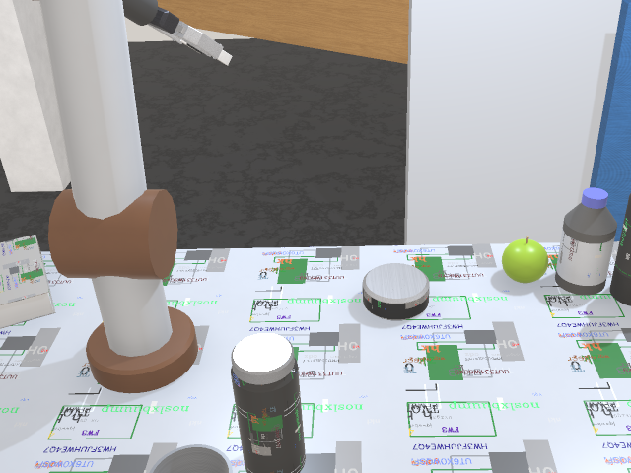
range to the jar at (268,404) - 62.9 cm
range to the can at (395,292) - 88.5 cm
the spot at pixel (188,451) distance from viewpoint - 61.3 cm
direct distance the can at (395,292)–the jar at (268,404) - 30.2 cm
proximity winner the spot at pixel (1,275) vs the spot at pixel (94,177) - The spot at pixel (94,177)
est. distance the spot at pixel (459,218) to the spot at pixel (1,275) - 162.8 cm
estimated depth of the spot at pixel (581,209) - 87.9 cm
